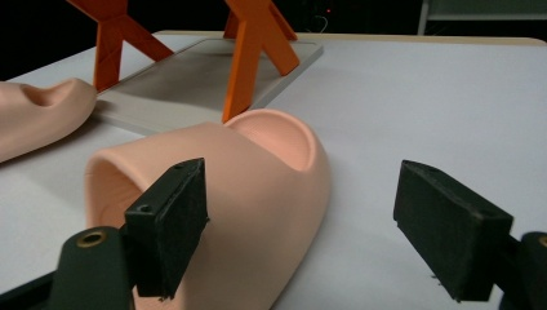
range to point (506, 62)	30.0 cm
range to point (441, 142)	21.9 cm
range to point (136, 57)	52.3 cm
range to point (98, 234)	6.1 cm
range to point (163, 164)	11.3 cm
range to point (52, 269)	18.1 cm
